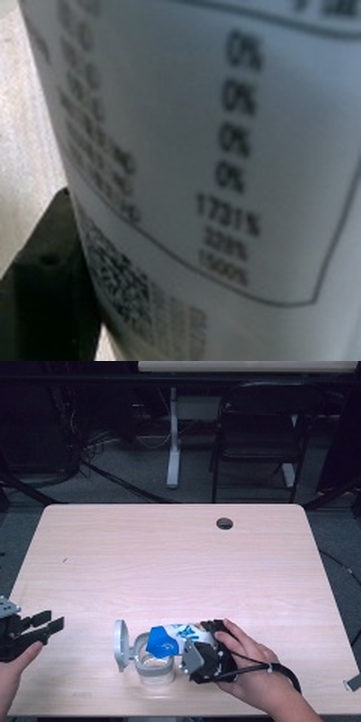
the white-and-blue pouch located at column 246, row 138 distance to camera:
4 centimetres
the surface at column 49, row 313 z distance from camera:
7 centimetres
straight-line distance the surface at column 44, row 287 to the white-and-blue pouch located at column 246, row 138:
4 centimetres
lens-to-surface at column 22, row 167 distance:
18 centimetres
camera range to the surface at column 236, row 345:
6 centimetres
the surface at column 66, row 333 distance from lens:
8 centimetres
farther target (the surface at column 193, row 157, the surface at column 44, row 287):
the surface at column 44, row 287
